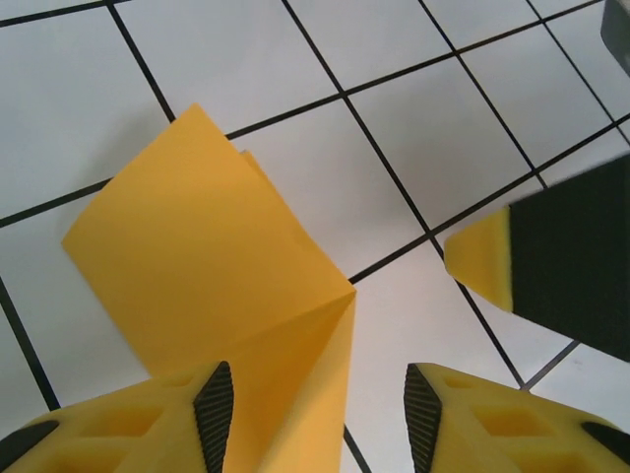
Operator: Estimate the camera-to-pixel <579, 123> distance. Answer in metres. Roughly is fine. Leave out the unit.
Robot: 0.29
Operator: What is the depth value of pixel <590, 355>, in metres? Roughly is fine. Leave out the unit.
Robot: 0.23
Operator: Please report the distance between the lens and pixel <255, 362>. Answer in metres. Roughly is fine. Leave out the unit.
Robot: 0.18
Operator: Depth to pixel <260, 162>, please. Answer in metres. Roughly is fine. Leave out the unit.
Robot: 0.21
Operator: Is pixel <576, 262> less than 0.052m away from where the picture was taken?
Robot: no
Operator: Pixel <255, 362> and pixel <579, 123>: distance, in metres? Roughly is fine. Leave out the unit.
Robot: 0.29
